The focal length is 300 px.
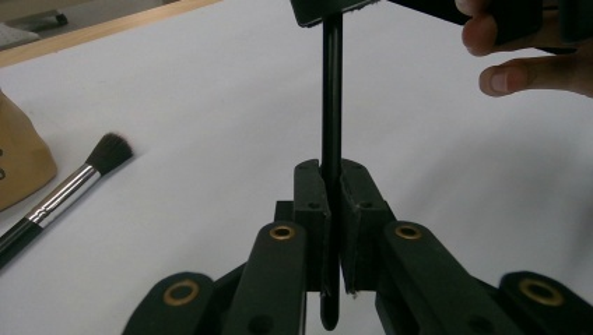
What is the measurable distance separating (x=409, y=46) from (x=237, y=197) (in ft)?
0.90

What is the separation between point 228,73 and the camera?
1.003ft

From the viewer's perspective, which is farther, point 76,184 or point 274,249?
point 76,184

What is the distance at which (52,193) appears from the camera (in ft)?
0.63

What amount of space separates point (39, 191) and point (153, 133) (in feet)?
0.28

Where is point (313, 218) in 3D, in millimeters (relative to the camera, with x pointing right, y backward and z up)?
(4, -76, -13)

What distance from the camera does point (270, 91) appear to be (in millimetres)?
286

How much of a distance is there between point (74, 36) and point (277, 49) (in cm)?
27.9

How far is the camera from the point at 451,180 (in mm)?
216

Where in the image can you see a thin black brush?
(333,90)

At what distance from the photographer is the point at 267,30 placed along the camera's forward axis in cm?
37.1

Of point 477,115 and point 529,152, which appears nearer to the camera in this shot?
point 529,152

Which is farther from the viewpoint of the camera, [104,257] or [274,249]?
[104,257]

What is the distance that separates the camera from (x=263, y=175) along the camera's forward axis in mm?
218

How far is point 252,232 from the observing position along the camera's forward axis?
0.613ft

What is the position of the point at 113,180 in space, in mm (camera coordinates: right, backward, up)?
(-129, -212, -9)

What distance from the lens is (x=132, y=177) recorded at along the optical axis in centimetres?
21.4

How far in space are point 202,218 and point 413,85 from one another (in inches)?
9.11
